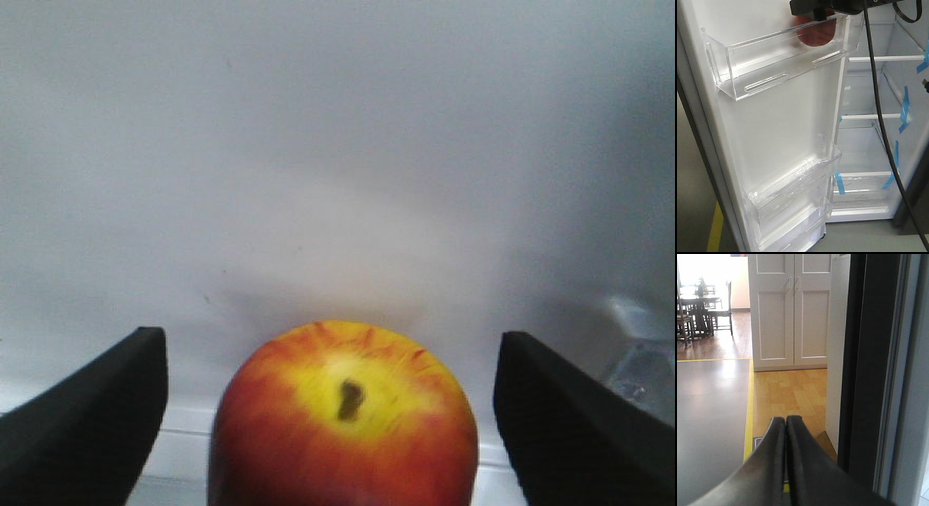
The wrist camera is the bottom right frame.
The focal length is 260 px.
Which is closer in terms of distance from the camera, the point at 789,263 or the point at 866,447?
the point at 866,447

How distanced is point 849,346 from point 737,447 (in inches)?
58.74

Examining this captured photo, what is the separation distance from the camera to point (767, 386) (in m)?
2.545

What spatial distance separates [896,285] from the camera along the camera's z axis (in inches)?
9.78

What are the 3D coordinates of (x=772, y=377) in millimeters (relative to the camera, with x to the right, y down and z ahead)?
(-326, -25, 2779)

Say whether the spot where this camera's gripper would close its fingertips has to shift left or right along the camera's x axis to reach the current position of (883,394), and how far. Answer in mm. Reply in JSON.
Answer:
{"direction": "right", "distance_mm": 94}

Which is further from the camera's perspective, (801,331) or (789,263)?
(801,331)

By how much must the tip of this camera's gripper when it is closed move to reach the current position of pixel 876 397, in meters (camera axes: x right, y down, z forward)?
(0.088, -0.006, 0.170)

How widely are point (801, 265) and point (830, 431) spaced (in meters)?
1.737

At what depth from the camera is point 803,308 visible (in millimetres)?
2755

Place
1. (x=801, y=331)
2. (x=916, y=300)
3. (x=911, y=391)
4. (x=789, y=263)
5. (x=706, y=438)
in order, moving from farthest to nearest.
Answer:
(x=801, y=331) → (x=789, y=263) → (x=706, y=438) → (x=911, y=391) → (x=916, y=300)

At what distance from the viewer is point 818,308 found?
2783 millimetres

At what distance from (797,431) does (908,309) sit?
20.5cm

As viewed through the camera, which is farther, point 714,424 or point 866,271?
point 714,424

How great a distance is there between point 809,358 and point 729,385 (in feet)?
3.156

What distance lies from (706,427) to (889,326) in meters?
1.818

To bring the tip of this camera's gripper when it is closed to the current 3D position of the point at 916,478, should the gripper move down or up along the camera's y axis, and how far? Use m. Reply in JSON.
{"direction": "down", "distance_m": 0.085}

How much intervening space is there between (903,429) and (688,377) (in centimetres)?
285.9

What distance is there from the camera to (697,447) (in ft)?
5.378

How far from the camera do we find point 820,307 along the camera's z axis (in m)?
2.785

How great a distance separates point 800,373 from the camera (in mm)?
2903

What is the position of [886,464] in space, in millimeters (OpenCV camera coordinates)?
(96, 97, 313)

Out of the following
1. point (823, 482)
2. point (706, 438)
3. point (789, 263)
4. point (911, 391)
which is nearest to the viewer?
point (823, 482)

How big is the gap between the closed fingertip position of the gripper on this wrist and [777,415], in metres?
1.933

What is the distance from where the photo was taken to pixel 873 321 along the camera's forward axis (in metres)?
0.271

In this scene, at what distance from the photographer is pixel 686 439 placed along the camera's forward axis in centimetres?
171.8

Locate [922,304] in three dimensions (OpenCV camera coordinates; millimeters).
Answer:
(112, -71, 253)
